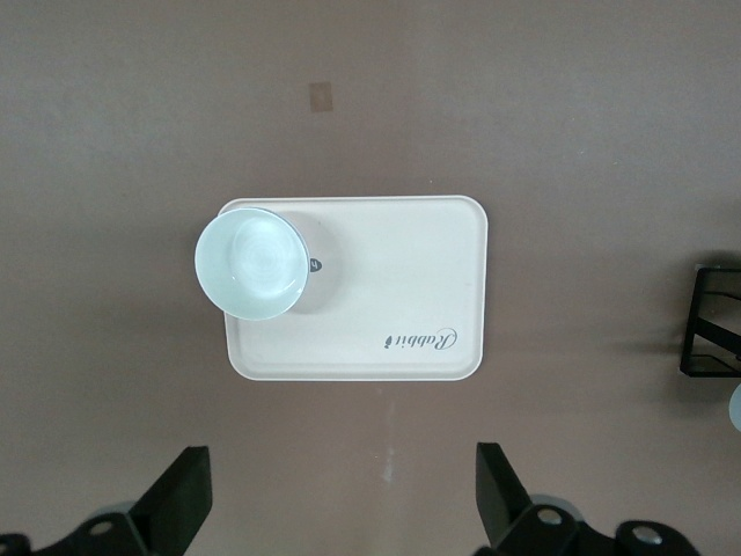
How wide does the light blue cup @ (250, 251) measure in m? A rough figure will do. Answer in JSON. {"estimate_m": 0.12}
